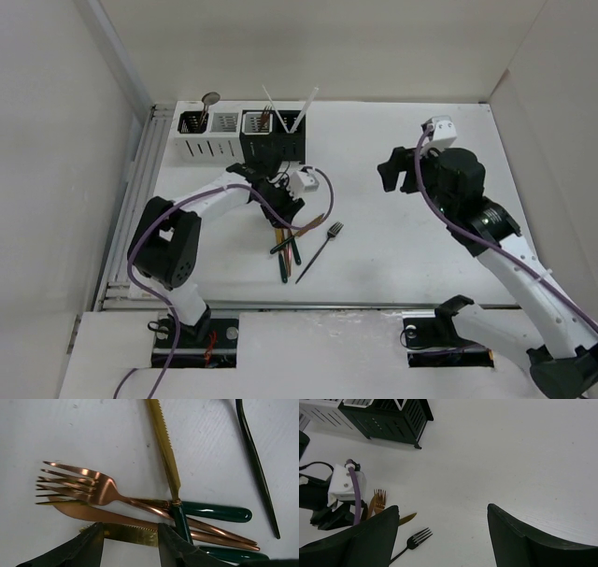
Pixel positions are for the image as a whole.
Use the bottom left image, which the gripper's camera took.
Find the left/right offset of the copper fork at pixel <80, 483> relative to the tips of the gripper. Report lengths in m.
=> 0.041 m to the left.
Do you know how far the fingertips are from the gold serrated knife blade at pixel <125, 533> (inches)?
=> 1.8 in.
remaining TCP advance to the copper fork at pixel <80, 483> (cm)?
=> 4.0 cm.
